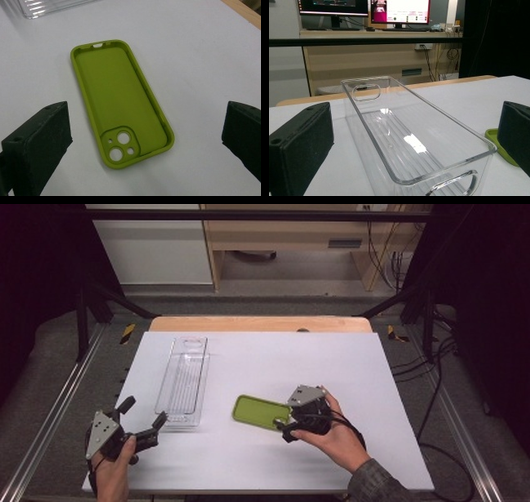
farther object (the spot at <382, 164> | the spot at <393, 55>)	the spot at <393, 55>
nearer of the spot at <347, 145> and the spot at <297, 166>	the spot at <297, 166>
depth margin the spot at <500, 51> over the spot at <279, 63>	193 mm
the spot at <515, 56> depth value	1275 mm
